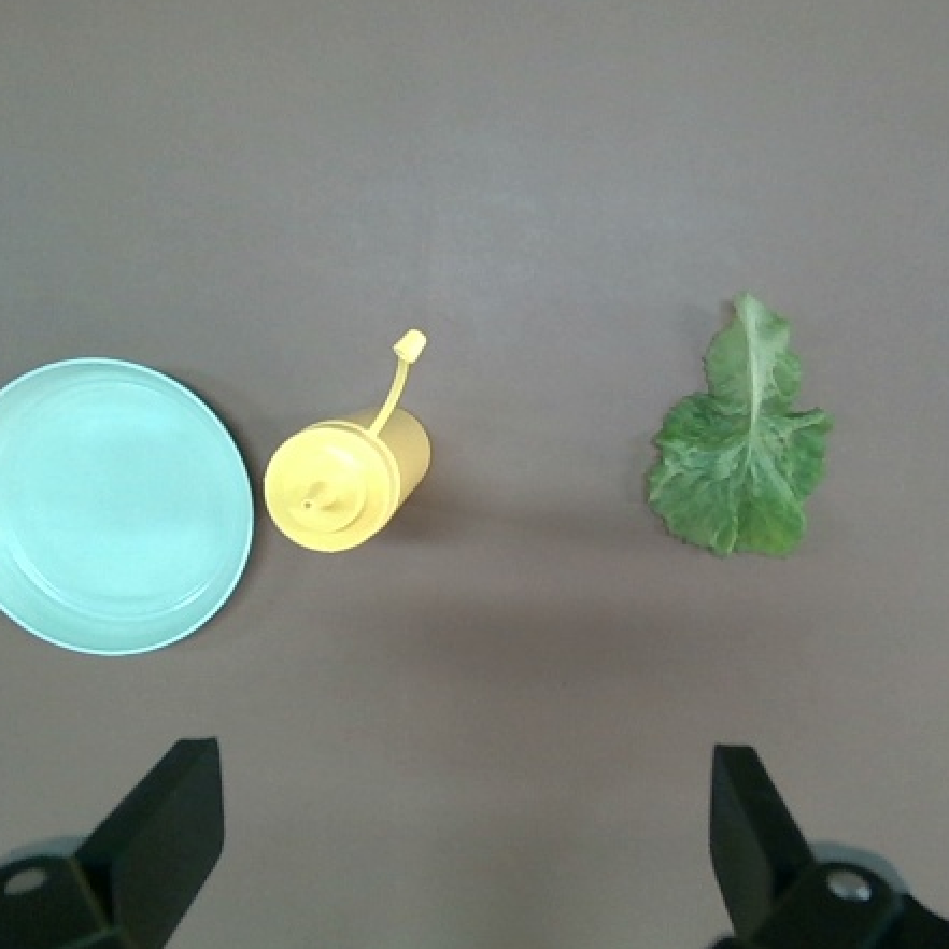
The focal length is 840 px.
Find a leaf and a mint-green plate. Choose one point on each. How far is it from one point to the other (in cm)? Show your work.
Leaf: pixel (732, 478), depth ≈ 55.0 cm
Mint-green plate: pixel (102, 491), depth ≈ 55.9 cm
Difference across the image ≈ 42.3 cm
Depth difference = 55.9 − 55.0 = 0.9 cm
Straight-line distance = √(difference across the image² + depth difference²) = √(42.3² + 0.9²) = 42.3 cm
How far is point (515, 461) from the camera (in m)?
0.566
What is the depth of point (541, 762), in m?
0.593
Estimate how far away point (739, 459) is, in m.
0.547
